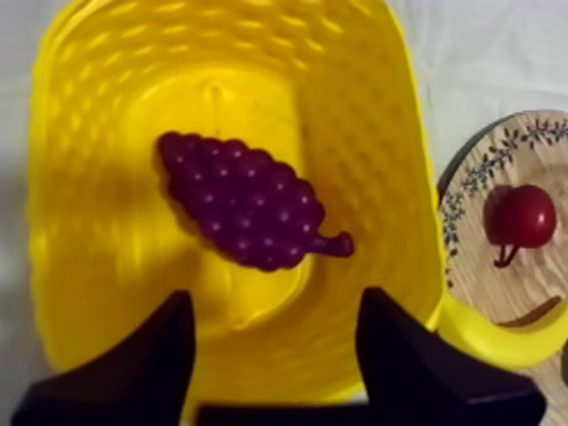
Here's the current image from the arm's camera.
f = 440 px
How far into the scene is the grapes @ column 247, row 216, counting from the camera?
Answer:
It's about 25.0 cm away.
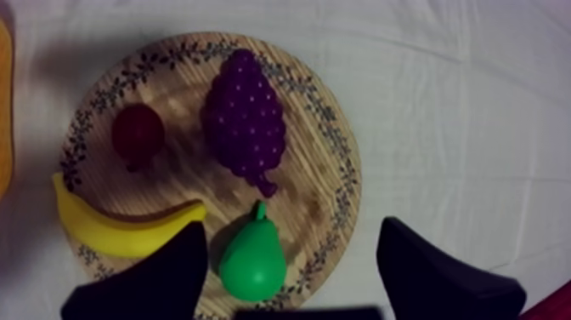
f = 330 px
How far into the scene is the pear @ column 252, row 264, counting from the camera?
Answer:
It's about 29.2 cm away.
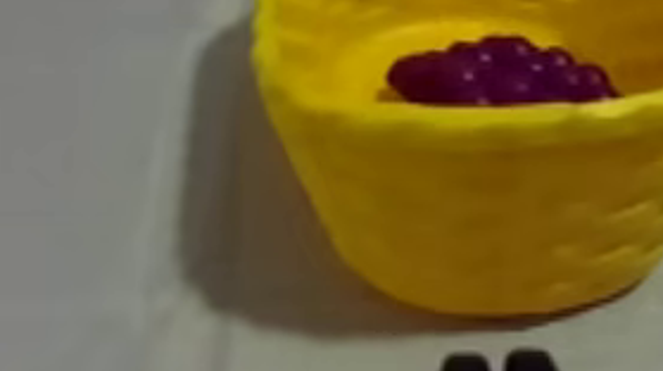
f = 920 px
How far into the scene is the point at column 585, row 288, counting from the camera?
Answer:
It's about 33.9 cm away.
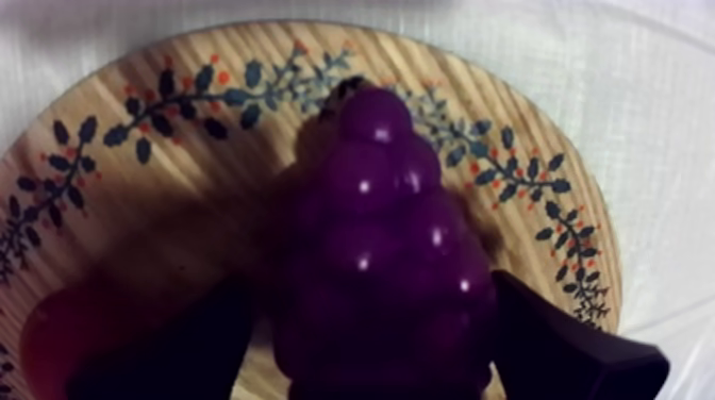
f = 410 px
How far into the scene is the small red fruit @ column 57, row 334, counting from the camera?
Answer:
It's about 9.2 cm away.
